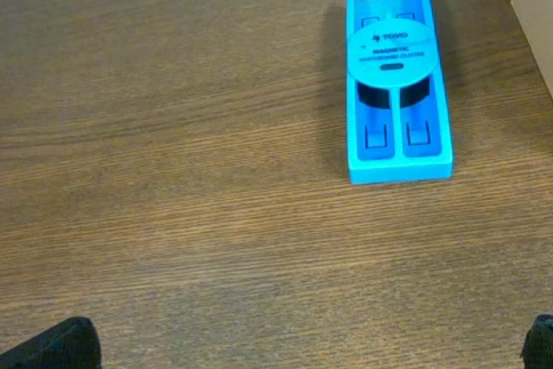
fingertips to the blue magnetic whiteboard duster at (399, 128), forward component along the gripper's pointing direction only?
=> 5.6 inches
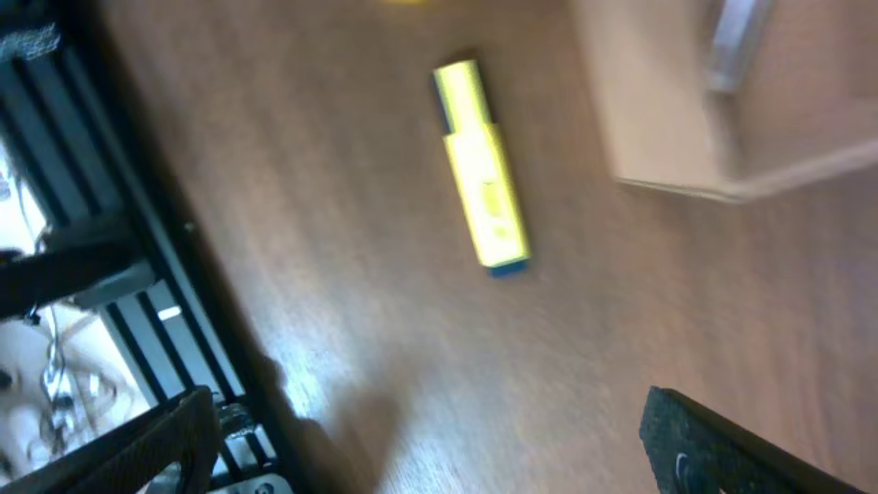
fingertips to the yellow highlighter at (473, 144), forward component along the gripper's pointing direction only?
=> 6.5 inches
